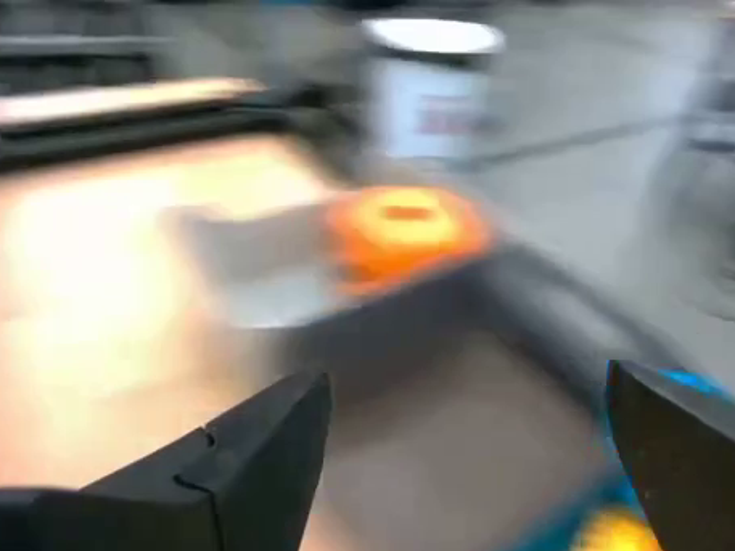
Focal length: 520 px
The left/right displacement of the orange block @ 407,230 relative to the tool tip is 1.6cm to the left.
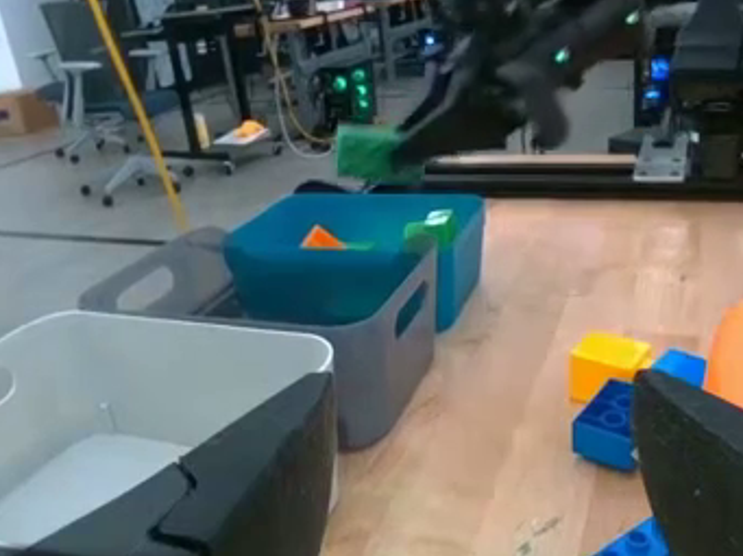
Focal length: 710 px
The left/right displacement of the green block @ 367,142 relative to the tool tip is 4.4cm to the left.
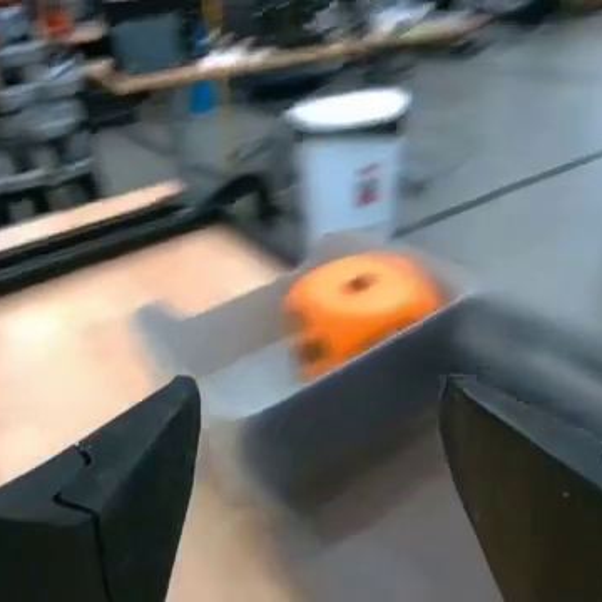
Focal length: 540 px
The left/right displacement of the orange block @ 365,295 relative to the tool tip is 5.2cm to the right.
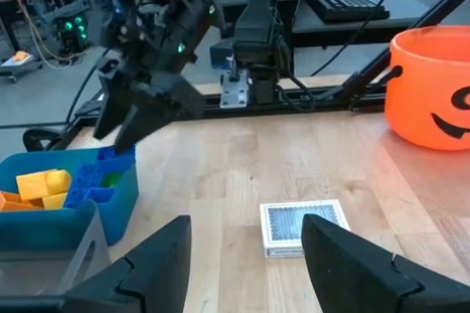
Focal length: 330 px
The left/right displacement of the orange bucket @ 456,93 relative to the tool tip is 28.3cm to the right.
